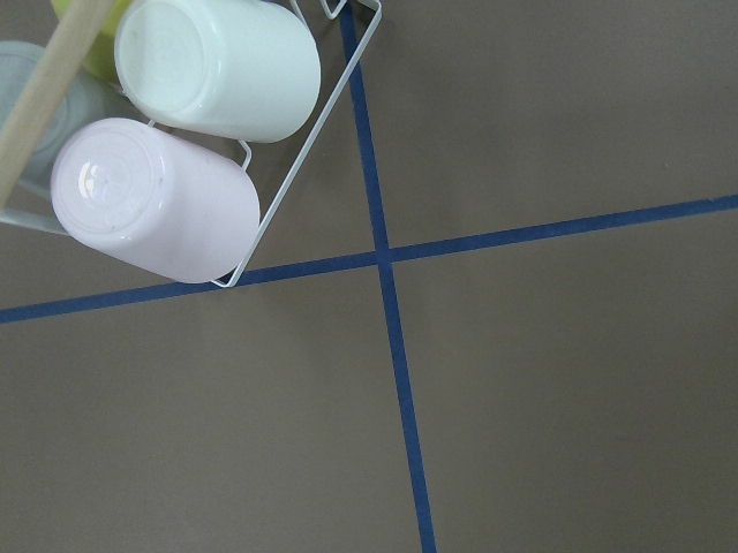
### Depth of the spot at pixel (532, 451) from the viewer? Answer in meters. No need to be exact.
Roughly 0.38 meters.

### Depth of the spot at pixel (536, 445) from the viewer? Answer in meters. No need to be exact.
Roughly 0.38 meters.

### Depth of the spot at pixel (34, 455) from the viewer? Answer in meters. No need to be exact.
Roughly 0.40 meters.

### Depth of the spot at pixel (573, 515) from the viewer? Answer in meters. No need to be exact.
Roughly 0.38 meters.

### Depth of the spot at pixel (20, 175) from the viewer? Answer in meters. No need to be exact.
Roughly 0.23 meters.

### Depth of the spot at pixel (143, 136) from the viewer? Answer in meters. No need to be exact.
Roughly 0.23 meters.

